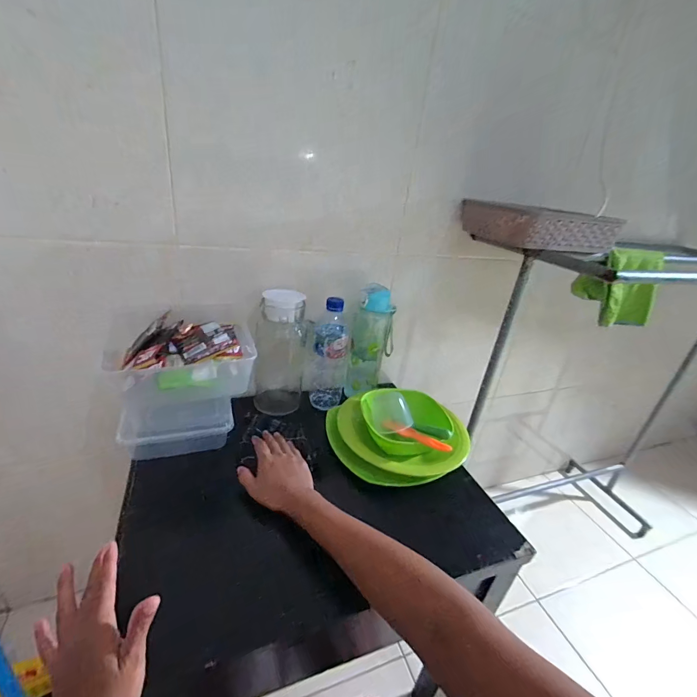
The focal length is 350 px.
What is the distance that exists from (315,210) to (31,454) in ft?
2.328

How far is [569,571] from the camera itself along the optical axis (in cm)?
128.8

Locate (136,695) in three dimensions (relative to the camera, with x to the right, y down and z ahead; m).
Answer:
(-0.178, 0.291, 0.293)

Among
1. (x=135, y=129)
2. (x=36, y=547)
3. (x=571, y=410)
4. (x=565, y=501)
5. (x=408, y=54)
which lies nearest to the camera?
(x=135, y=129)

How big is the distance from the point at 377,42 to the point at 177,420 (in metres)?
0.655

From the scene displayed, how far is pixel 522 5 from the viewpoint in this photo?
74.9 cm

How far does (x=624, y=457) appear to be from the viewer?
55.84 inches

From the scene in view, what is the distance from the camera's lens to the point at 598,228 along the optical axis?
61.6 centimetres

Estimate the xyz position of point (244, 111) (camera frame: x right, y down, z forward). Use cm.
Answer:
(-15.9, -36.3, 54.1)

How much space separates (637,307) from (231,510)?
3.192ft

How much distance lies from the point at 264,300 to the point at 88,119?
0.336 metres

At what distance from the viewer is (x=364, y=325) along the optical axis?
2.398ft

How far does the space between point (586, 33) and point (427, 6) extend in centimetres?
36.6

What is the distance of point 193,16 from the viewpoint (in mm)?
461

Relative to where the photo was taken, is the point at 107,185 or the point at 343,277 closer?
the point at 107,185

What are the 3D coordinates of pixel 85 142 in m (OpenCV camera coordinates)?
(-0.362, -0.283, 0.484)

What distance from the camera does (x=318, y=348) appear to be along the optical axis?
2.140ft

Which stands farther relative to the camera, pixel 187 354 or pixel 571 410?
pixel 571 410

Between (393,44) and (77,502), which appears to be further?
(77,502)

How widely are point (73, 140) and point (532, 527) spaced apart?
170.8cm

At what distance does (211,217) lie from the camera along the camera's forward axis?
0.585m

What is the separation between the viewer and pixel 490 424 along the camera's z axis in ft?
3.860

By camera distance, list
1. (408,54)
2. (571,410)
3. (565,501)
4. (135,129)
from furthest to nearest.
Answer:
(571,410), (565,501), (408,54), (135,129)
